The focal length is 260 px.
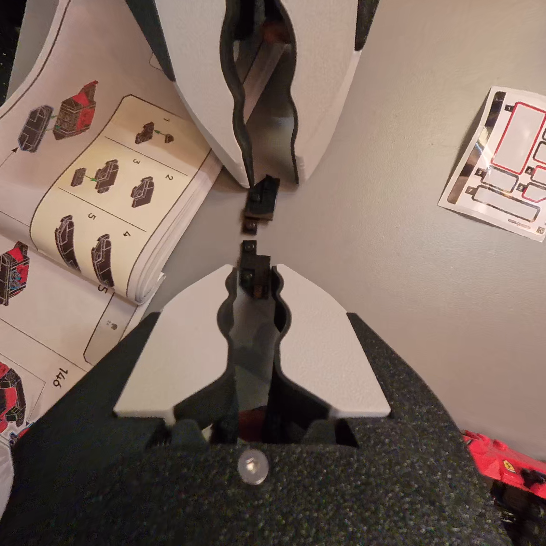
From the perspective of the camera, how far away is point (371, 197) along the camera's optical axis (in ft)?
0.483

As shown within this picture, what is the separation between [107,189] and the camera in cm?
13.6

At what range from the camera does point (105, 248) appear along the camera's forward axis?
0.127 meters

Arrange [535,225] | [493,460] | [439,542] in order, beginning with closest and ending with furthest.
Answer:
[439,542] → [493,460] → [535,225]

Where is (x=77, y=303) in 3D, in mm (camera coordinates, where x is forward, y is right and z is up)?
(149, -117, -19)

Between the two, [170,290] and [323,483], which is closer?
[323,483]

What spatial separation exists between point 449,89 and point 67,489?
21.4 cm

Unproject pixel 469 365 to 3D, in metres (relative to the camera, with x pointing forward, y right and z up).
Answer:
(0.140, 0.101, -0.049)

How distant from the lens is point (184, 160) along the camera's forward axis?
0.478ft

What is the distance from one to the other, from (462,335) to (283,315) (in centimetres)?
10.4

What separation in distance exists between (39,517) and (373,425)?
6.8cm

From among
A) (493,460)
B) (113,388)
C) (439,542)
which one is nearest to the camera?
(439,542)

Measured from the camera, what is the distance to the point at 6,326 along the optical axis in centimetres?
15.2

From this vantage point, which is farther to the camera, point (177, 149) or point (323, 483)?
point (177, 149)

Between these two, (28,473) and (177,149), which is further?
(177,149)

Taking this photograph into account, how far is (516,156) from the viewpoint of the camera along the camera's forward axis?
0.466 feet

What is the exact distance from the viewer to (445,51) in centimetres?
14.8

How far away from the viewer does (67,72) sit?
6.05 inches

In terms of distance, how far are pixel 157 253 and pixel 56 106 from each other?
0.109 metres

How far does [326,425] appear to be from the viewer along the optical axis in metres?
0.059

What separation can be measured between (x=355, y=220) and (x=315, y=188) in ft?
0.091

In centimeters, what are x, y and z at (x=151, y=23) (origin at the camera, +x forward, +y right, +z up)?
(9.8, -4.5, 9.1)

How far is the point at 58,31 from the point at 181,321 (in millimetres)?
198
